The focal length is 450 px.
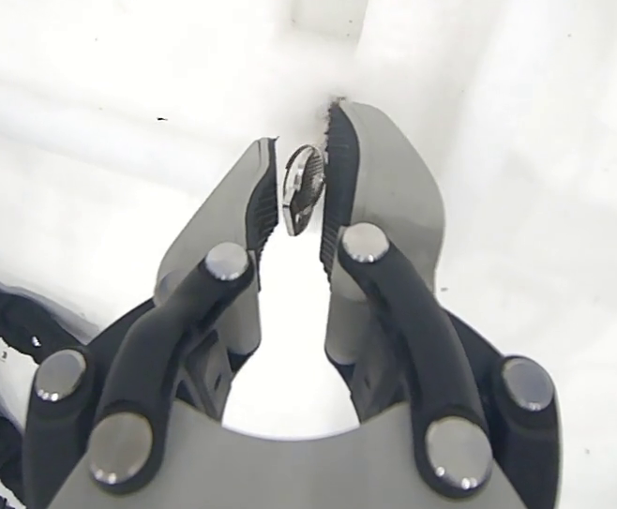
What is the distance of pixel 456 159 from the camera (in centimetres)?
17.2

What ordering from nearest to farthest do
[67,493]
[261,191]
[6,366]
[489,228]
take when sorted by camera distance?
1. [67,493]
2. [261,191]
3. [489,228]
4. [6,366]

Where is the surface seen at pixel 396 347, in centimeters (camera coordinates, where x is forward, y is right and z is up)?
(7.7, 1.3, -1.5)

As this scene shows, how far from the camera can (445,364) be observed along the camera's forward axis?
0.074 meters

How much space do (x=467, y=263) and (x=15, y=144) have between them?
0.223 meters

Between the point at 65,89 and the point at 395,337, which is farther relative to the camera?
the point at 65,89

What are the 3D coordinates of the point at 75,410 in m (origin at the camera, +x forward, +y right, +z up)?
(0.075, -0.036, -0.024)

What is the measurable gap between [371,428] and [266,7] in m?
0.140

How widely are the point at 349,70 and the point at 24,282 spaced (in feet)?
0.745

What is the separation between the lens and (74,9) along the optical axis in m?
0.165

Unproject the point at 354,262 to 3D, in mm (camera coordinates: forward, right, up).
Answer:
(84, 8, -2)

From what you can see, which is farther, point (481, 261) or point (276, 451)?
point (481, 261)

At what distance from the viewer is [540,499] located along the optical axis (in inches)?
2.67

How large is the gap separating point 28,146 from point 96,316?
0.343ft

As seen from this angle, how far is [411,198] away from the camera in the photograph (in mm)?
96

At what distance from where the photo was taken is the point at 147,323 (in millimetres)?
80

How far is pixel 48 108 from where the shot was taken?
0.646 feet

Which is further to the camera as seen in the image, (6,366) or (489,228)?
(6,366)

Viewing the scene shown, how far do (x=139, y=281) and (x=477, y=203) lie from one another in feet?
0.575

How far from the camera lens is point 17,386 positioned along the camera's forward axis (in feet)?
1.095

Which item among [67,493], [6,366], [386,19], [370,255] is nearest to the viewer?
[67,493]

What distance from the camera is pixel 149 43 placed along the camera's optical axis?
0.550 ft

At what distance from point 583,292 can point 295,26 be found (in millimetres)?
162
